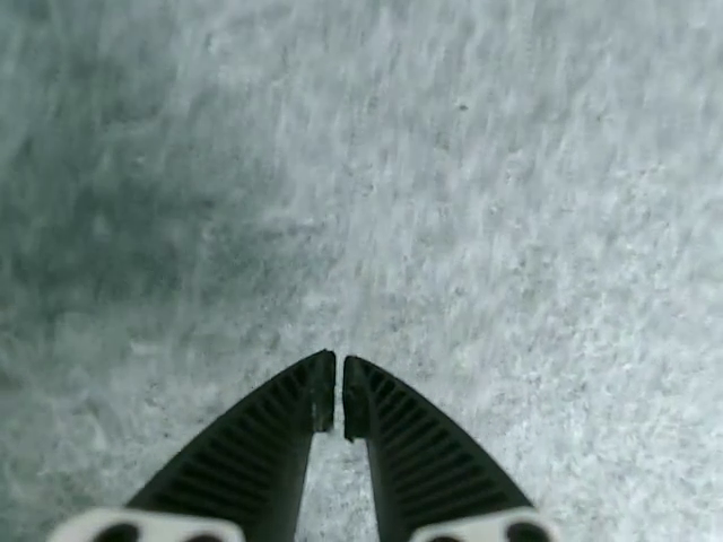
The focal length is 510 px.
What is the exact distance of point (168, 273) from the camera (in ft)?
0.515

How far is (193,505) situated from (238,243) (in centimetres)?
9.0

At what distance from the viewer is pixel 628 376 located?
15.7 centimetres

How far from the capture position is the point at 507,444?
0.160 meters

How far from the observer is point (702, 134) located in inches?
5.82

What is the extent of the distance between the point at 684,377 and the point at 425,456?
107 millimetres

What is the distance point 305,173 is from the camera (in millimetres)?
151

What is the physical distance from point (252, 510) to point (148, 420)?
9.8 cm

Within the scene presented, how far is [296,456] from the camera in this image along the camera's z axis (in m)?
0.097

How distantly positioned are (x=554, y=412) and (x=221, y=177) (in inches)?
4.89

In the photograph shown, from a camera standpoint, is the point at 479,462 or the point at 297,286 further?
the point at 297,286

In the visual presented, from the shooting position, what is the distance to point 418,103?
0.148m

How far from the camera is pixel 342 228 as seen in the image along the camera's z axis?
15.4 cm

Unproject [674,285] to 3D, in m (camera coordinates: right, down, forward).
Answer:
(0.090, 0.004, 0.153)

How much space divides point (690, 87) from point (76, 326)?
19.7 cm

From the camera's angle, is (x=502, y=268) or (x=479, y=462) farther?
(x=502, y=268)

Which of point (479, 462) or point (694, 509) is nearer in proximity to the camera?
point (479, 462)

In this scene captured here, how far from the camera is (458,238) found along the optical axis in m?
0.154

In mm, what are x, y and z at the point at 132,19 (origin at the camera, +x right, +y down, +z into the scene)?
(-68, -71, 144)

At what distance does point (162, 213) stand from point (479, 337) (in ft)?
0.339

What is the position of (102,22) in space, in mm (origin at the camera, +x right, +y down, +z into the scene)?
(-77, -71, 144)
